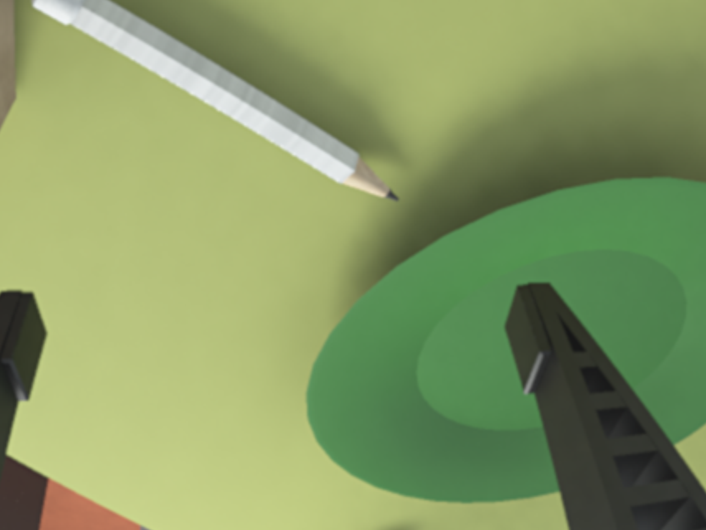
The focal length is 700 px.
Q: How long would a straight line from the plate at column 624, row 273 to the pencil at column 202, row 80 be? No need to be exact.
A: about 6 inches
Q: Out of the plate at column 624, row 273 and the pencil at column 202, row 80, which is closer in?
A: the pencil
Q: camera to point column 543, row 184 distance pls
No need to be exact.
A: about 8 inches
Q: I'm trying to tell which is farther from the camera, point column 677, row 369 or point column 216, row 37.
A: point column 677, row 369
